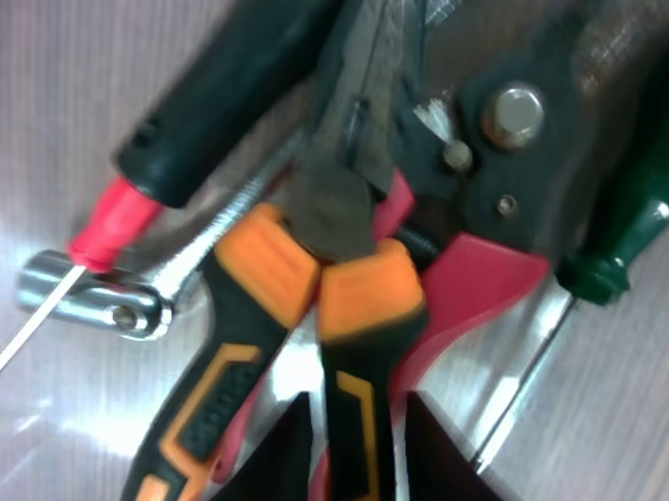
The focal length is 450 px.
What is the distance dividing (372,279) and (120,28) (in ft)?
0.279

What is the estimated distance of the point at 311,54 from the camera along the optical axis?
9.0 cm

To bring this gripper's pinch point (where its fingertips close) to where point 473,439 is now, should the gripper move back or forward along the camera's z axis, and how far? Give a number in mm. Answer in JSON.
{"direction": "forward", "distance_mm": 32}

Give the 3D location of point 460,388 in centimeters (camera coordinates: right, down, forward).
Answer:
(3.5, 3.9, 12.4)

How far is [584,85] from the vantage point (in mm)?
87

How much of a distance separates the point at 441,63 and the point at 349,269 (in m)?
0.056

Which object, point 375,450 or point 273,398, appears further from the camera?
point 273,398

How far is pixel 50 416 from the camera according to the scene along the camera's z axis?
0.140 meters

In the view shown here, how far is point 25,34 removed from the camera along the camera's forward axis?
0.360 feet

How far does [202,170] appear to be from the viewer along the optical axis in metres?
0.094

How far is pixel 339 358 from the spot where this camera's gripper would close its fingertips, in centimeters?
2.4

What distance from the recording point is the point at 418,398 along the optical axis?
3.35 inches

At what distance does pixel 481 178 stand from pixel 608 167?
0.039 meters

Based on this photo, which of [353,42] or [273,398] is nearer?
[353,42]

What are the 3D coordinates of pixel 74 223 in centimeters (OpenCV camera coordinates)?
(-6.7, -0.7, 12.1)

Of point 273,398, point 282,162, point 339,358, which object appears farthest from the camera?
point 273,398

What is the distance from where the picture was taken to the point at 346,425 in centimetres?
8.0

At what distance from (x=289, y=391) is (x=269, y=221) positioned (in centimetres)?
6.4

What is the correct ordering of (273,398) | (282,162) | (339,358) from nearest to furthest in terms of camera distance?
(339,358), (282,162), (273,398)

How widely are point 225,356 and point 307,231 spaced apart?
2.8 centimetres

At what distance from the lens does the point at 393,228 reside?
0.289 feet

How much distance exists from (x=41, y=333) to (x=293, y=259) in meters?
0.094

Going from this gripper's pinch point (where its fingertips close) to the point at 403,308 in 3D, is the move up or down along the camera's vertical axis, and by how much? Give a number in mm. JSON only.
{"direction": "up", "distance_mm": 24}

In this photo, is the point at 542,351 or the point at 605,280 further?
the point at 542,351

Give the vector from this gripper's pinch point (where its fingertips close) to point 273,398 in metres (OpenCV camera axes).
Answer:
(-0.022, 0.008, 0.034)

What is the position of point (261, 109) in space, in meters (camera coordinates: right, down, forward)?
(-0.015, -0.029, 0.093)

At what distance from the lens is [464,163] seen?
0.088 metres
